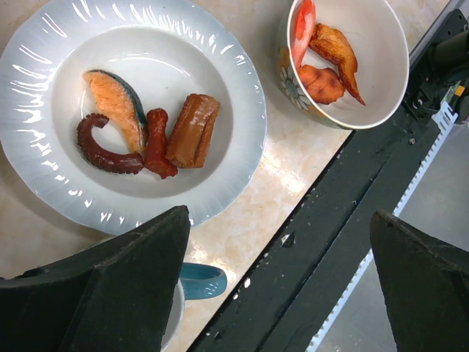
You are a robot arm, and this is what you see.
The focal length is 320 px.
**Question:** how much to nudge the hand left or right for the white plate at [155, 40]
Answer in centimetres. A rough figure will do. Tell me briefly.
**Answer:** From here, 11 centimeters left.

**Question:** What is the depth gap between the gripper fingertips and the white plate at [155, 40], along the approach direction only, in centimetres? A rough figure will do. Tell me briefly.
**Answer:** 19 centimeters ahead.

